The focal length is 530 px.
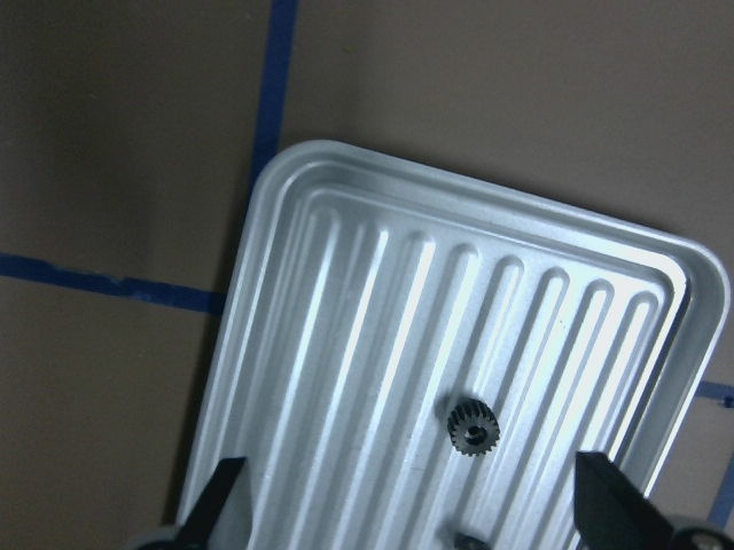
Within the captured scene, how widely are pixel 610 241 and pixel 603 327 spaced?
37mm

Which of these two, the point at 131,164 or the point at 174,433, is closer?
the point at 131,164

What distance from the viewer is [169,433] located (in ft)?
0.77

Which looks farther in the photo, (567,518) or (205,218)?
(567,518)

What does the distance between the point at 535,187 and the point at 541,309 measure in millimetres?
51

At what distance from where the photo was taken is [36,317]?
0.22 metres

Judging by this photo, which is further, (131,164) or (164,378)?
(164,378)

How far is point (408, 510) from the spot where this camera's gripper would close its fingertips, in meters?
0.10

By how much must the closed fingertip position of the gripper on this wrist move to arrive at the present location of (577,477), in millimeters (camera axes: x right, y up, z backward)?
(45, 4, 15)

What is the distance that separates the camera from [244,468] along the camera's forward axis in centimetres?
14.0

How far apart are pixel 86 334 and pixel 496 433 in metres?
0.18

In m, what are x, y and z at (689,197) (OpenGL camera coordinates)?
(0.131, 0.031, -0.219)

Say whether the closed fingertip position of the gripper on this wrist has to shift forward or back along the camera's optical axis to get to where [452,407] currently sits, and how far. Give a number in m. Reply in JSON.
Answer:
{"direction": "forward", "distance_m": 0.074}

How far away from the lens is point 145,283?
8.71 inches

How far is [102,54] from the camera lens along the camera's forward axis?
200 millimetres

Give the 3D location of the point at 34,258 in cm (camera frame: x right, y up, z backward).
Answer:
(-14.0, 0.5, -21.8)

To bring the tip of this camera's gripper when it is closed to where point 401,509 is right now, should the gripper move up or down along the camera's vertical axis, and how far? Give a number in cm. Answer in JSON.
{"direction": "down", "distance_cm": 5.0}

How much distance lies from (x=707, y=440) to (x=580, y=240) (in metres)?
0.12

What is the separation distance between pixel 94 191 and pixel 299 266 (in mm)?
87

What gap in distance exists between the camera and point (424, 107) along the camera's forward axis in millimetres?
207

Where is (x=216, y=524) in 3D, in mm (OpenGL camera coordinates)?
(-34, -54, -113)

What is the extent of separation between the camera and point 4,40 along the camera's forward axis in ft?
0.65

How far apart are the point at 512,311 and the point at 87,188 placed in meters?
0.18

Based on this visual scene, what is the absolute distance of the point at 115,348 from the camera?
22.7cm

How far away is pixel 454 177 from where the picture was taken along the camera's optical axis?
20.6 centimetres
